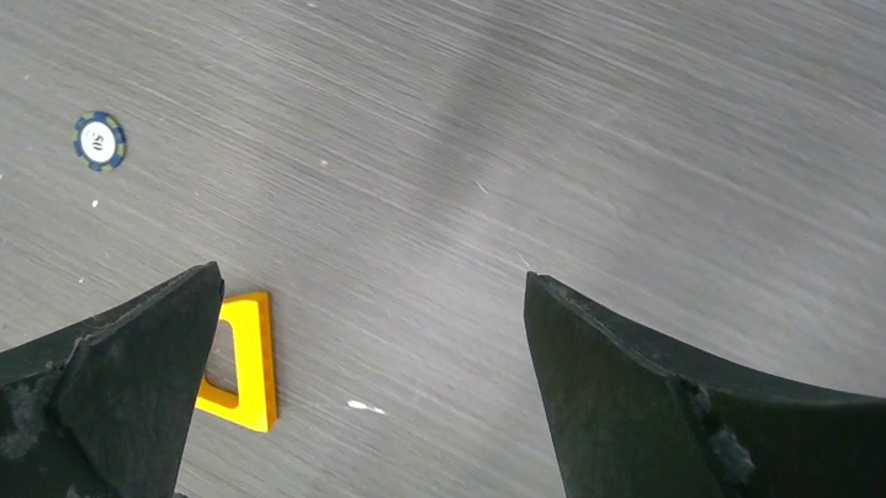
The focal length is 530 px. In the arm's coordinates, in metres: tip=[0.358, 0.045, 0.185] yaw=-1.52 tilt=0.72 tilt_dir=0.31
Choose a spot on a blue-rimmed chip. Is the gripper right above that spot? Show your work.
Blue-rimmed chip: at (99, 144)
Spot straight below the gripper: (440, 197)
Error right in the picture ≈ -0.230 m
Error up in the picture ≈ 0.029 m
Picture right, in the arm's axes = (cos(yaw), sin(yaw)) = (cos(-1.52), sin(-1.52)) = (0.051, -0.999)
Picture up, in the arm's axes = (-sin(yaw), cos(yaw)) = (0.999, 0.051)
Move = error right × picture right + error up × picture up = -0.230 × (0.051, -0.999) + 0.029 × (0.999, 0.051) = (0.017, 0.231) m
New position = tip + move = (0.358, 0.045) + (0.017, 0.231) = (0.375, 0.276) m
Length of the move = √(0.017² + 0.231²) = 0.232 m
Lined up (within 0.02 m)? 0.232 ≥ 0.02, so no
